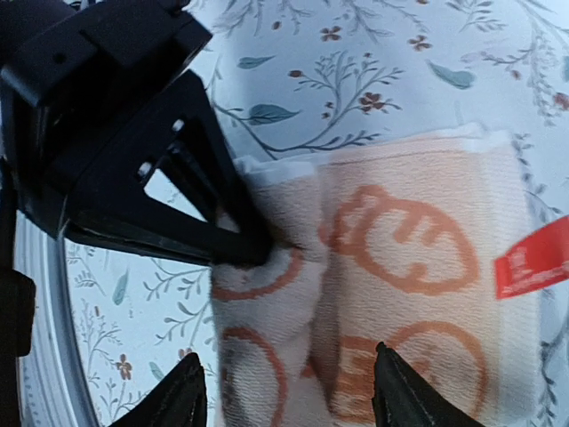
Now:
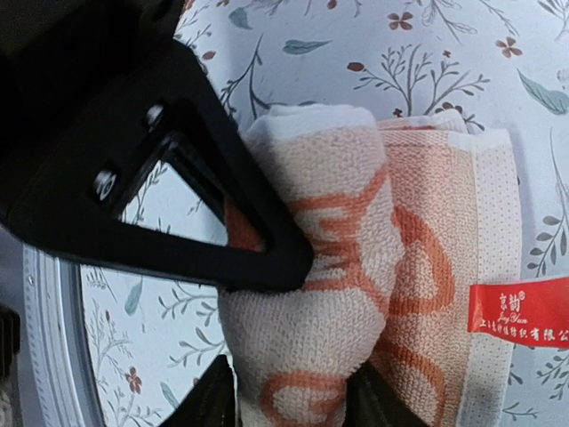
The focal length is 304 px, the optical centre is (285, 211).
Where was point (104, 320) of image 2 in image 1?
[93, 316]
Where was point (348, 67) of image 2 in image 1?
[289, 74]
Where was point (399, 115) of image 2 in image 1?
[330, 106]
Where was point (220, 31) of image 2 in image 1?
hidden
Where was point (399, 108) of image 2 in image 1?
[330, 101]
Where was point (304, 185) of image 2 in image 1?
moved
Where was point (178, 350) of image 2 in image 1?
[163, 327]
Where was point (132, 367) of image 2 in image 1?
[122, 355]
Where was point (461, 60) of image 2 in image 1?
[380, 58]
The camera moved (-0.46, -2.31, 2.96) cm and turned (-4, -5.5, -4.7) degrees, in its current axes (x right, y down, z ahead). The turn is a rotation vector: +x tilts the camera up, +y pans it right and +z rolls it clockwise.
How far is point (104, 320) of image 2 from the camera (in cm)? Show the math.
In image 1: (93, 316)
Lens distortion: too large to triangulate
Depth by eye ≈ 18.2 cm
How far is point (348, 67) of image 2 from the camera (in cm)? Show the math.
In image 1: (289, 74)
Lens distortion: too large to triangulate
Depth by eye ≈ 13.1 cm
